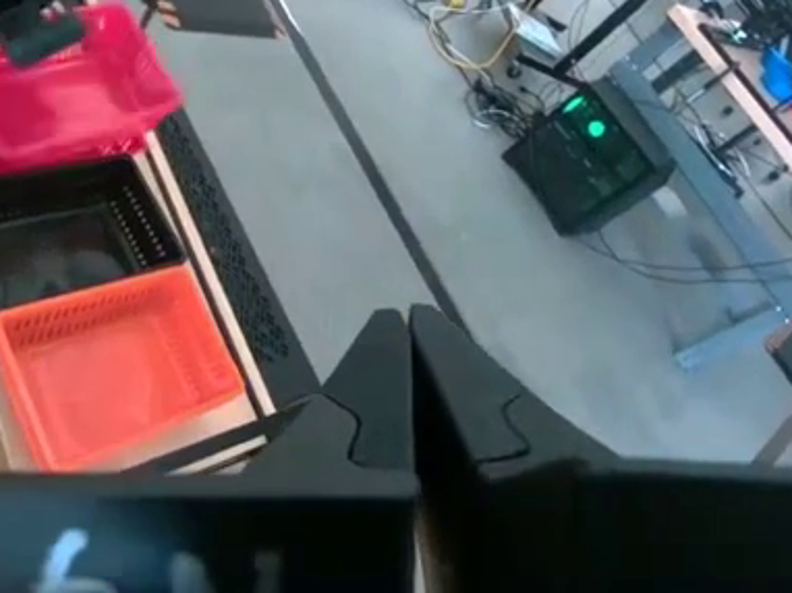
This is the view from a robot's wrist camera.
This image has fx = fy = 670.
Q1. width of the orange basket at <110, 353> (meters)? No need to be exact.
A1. 0.16 meters

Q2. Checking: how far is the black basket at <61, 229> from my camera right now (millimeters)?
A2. 573 millimeters

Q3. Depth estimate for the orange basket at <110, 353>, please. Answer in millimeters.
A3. 529 millimeters

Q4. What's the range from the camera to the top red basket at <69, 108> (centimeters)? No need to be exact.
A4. 58 centimeters

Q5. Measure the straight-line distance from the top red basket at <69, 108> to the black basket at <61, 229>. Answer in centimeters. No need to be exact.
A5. 10 centimeters

